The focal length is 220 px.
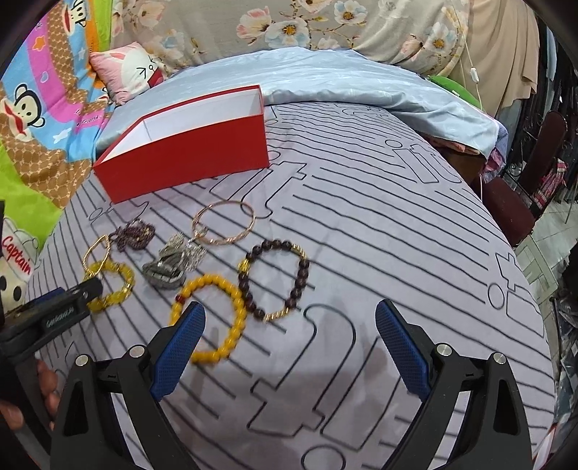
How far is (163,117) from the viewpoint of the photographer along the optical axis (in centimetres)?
32.6

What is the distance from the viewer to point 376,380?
0.110 metres

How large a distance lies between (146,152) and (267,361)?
0.239m

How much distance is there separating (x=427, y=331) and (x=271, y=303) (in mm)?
114

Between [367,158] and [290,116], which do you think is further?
[290,116]

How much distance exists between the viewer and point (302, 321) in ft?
0.464

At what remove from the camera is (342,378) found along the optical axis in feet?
0.373

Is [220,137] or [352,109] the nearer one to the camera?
[220,137]

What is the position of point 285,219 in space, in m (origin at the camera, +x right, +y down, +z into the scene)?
(-0.003, -0.014, 0.201)

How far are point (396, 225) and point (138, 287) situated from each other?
0.780 feet

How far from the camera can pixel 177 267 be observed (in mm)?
164

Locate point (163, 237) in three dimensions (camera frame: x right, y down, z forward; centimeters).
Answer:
(-12.4, 0.1, 19.8)

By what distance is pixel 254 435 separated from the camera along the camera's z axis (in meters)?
0.091

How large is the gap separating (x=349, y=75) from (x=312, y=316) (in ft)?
2.148

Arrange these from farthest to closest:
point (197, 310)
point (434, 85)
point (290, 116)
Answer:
point (434, 85)
point (290, 116)
point (197, 310)

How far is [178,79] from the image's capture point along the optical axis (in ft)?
2.374

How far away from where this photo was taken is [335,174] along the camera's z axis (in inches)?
9.34

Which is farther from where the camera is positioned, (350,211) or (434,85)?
(434,85)

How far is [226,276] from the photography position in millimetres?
168

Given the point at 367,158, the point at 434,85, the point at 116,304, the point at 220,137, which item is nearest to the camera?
the point at 116,304

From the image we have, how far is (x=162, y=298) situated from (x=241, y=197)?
12.4 centimetres

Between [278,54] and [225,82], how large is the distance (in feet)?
1.848

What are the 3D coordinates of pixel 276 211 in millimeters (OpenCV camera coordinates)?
(-11, -22, 208)
